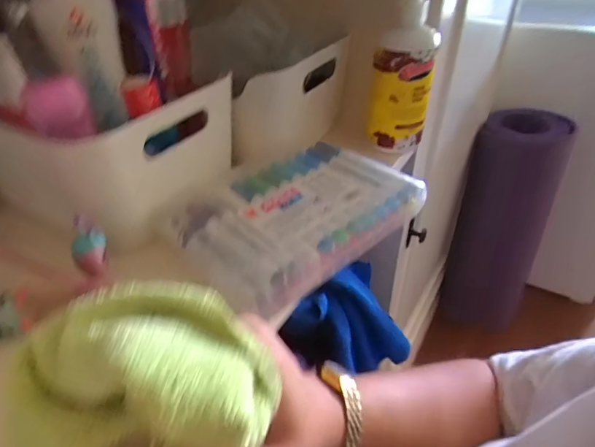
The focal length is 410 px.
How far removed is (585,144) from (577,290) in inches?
16.47

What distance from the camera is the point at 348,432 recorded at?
23.6 centimetres

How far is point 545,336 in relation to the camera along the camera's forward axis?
1218 mm

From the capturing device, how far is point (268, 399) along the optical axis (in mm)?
164

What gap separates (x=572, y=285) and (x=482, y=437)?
110.8cm

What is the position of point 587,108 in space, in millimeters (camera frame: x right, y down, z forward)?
(726, -288, 1018)

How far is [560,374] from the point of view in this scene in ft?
0.941

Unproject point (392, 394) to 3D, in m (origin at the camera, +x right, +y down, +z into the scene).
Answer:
(0.069, 0.123, 0.293)

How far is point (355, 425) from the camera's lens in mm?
238

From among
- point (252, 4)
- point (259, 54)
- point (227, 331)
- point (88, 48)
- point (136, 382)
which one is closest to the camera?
point (136, 382)

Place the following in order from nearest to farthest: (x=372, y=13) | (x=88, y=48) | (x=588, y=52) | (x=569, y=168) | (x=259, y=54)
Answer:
(x=88, y=48), (x=259, y=54), (x=372, y=13), (x=588, y=52), (x=569, y=168)

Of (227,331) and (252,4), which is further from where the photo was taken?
(252,4)

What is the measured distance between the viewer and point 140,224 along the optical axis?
0.313 meters

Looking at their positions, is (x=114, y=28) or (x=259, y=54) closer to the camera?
(x=114, y=28)

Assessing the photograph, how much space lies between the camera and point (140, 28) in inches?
12.92

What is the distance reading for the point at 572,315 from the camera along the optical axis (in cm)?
120.3

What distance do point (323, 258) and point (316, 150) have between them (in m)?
0.138

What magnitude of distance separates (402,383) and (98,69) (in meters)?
0.337

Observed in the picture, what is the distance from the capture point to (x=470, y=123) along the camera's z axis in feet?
3.294

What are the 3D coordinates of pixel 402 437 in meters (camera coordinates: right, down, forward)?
(0.071, 0.145, 0.276)

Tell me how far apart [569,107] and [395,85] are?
34.80 inches

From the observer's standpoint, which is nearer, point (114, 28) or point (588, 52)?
point (114, 28)

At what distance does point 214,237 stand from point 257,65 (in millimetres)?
190
